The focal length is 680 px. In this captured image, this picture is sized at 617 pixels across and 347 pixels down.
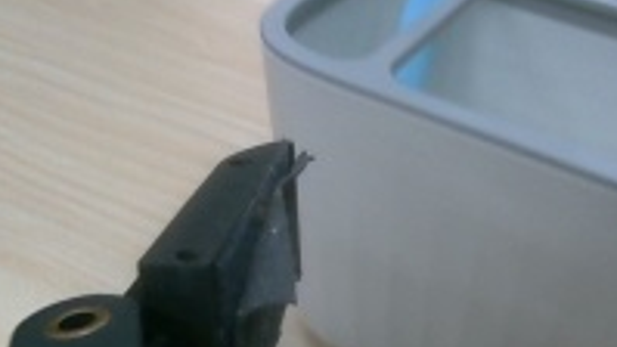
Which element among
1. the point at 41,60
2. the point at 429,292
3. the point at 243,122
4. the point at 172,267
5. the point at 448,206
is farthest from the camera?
the point at 41,60

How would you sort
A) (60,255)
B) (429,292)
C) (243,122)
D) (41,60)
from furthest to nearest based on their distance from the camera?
(41,60) → (243,122) → (60,255) → (429,292)

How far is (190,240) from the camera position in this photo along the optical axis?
0.078 metres

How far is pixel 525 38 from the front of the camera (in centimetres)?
18.6

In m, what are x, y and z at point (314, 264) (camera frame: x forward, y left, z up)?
(0.201, -0.003, -0.027)

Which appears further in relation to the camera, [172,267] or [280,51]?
[280,51]

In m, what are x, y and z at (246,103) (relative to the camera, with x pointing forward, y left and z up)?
(0.333, 0.028, 0.034)

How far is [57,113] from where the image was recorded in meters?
0.331

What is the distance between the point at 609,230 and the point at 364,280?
79 millimetres

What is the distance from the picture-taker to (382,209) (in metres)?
0.162

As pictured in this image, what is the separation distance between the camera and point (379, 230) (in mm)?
168

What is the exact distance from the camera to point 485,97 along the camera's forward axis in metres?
0.198

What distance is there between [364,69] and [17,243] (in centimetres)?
17.7

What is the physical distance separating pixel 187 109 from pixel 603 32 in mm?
207

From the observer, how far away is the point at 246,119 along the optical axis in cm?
32.3

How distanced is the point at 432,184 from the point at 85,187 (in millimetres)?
187

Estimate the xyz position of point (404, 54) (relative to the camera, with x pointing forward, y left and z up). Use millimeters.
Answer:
(154, -22, 28)

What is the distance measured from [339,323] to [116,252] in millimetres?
97

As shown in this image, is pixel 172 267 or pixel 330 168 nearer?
pixel 172 267

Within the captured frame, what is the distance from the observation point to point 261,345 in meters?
0.087

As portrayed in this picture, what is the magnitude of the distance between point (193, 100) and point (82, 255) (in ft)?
0.328

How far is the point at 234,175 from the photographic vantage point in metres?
0.095
